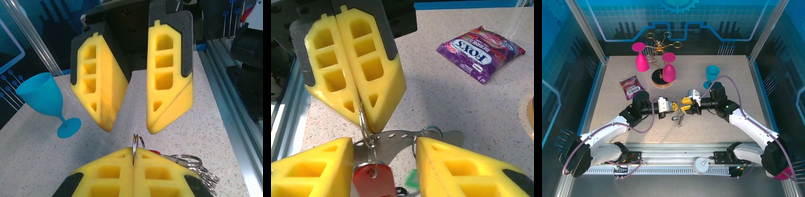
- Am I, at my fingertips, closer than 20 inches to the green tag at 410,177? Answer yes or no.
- yes
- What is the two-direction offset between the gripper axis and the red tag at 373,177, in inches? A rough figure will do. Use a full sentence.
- Depth aside, aligning with the red tag at 373,177 needs a move of 0 inches to the left and 1 inch down.
